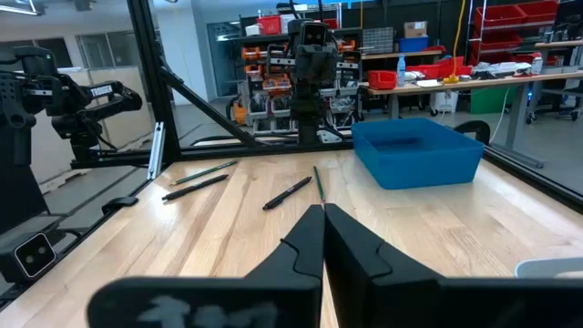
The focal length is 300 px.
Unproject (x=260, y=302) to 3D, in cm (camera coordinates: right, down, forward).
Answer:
(-0.4, 1.6, 3.5)

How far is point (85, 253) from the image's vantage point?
410 mm

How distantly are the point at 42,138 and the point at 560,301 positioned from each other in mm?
3730

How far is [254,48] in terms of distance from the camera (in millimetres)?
2289

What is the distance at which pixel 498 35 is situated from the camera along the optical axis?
3833mm

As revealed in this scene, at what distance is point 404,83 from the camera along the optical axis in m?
2.31

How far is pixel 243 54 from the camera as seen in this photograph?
2.29 metres

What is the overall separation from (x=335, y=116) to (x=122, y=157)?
6.144ft

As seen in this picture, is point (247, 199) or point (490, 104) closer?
point (247, 199)

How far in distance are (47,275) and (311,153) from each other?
1.774ft

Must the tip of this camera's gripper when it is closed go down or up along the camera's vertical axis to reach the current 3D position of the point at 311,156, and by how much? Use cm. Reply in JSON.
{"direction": "up", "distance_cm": 4.1}

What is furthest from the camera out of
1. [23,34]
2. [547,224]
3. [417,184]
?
[23,34]

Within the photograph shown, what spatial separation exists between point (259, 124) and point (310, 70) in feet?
6.37

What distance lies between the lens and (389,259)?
65 millimetres

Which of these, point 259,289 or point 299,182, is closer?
point 259,289

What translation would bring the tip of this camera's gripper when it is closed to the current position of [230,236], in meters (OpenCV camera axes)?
(-0.102, 0.084, 0.316)

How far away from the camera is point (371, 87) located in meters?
2.29

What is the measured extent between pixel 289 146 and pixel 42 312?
21.42 inches

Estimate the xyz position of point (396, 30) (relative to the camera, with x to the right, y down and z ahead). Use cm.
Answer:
(139.0, -181.1, 393.6)

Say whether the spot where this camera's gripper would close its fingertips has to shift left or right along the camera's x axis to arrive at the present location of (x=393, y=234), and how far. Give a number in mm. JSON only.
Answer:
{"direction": "right", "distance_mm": 126}

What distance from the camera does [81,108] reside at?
69.0 cm

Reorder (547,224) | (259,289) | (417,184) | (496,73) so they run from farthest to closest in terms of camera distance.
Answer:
1. (496,73)
2. (417,184)
3. (547,224)
4. (259,289)

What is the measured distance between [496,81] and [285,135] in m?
2.16

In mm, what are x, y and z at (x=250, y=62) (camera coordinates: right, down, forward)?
(-336, -819, 2341)

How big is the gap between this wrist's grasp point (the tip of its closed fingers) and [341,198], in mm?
405

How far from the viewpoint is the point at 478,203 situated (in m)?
0.45

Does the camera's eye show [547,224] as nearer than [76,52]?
Yes
